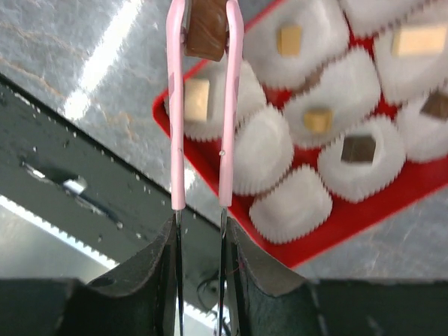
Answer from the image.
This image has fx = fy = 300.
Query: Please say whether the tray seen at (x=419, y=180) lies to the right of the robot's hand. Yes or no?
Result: Yes
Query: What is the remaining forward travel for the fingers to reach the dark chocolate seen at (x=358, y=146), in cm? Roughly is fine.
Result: Around 13 cm
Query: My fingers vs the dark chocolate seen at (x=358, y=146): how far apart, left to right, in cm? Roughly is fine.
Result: 15 cm to the right
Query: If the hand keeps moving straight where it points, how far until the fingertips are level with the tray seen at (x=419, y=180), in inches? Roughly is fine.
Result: Around 4 in
